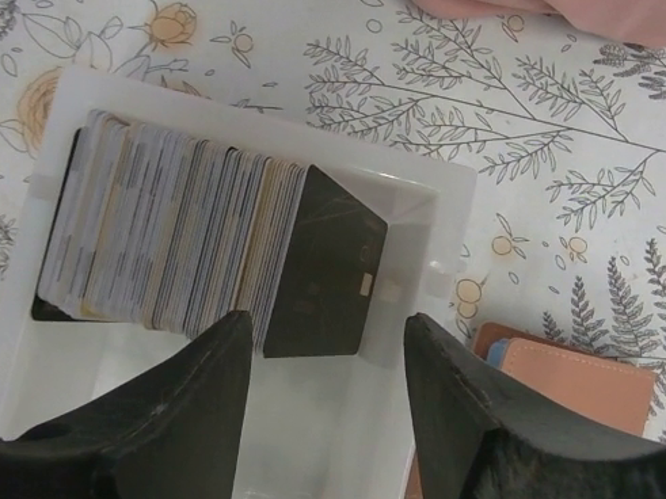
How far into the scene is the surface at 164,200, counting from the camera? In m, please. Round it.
The depth is 0.16m.
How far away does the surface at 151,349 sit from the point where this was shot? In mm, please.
About 233mm from the camera.
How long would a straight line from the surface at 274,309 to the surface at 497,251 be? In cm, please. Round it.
Looks like 12cm.
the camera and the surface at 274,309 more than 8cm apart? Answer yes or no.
Yes
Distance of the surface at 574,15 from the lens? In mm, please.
About 224mm from the camera.
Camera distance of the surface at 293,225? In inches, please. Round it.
Roughly 6in from the viewpoint.
